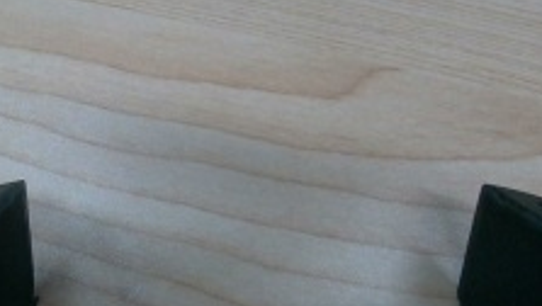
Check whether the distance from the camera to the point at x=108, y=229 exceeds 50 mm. yes
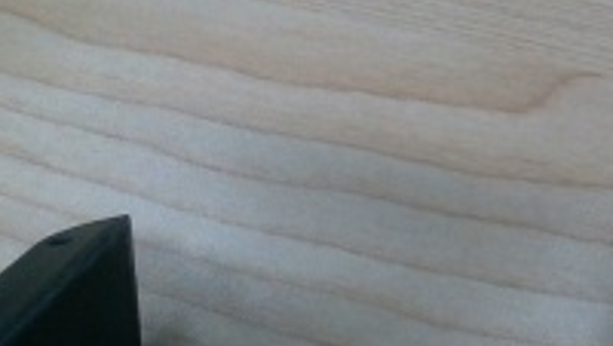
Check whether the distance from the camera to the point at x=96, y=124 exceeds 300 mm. no
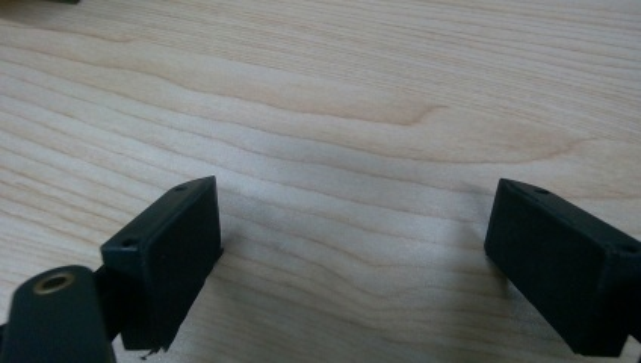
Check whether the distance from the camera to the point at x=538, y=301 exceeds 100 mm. no
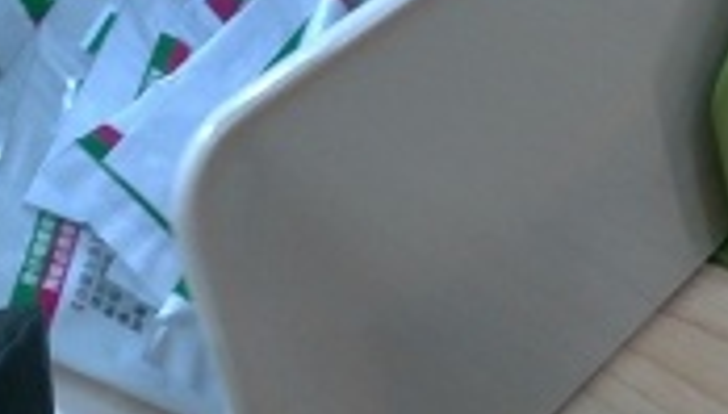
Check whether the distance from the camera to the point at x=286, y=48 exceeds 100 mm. yes
